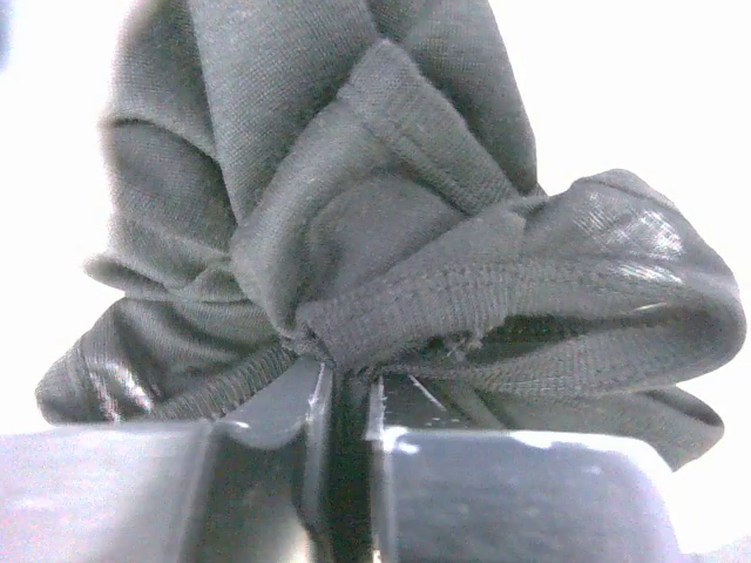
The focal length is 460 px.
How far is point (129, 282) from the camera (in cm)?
13.6
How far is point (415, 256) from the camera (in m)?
0.11
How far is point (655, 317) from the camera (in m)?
0.11
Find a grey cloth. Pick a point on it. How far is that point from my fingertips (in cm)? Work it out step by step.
Where the fingertips would meet: pixel (357, 339), depth ≈ 14.9 cm
Grey cloth: pixel (330, 198), depth ≈ 11.1 cm
Ahead = object depth - fingertip depth = 11.1 - 14.9 = -3.8 cm
Right of the fingertips ≈ -0.5 cm
Down from the fingertips ≈ -3.8 cm
Total distance = sqrt(ahead^2 + right^2 + down^2) = sqrt((-3.8)^2 + (-0.5)^2 + (-3.8)^2) = 5.4 cm
